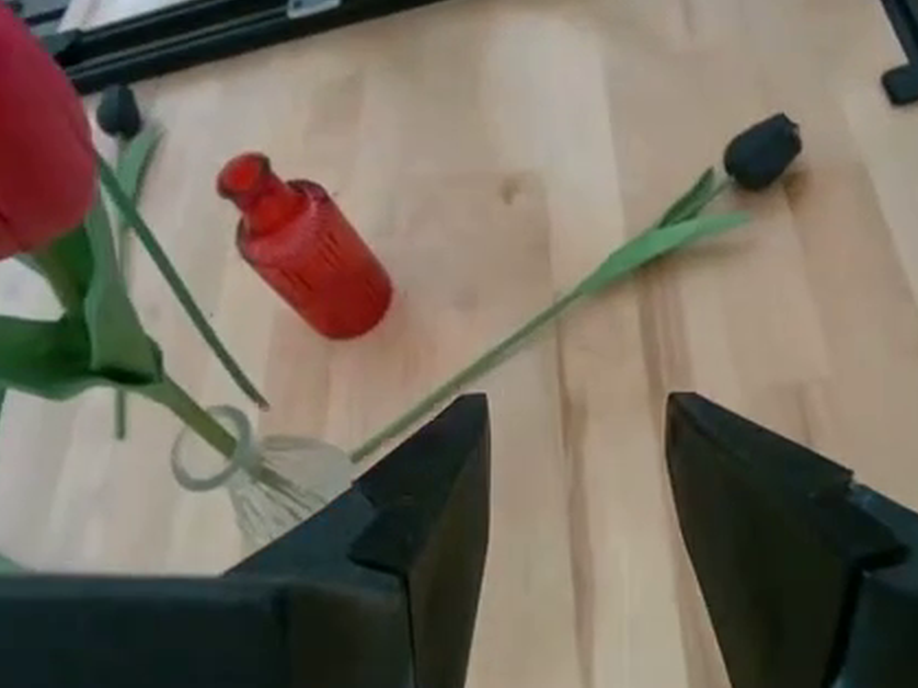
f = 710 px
<question>If the image were rotated 180 degrees, which side would the red vase be on, right or left?</question>
<answer>Right.</answer>
<question>If the gripper's shell got scuffed by the red vase, which side, right or left in the camera's view, would the scuff most likely be on?</question>
<answer>Left.</answer>
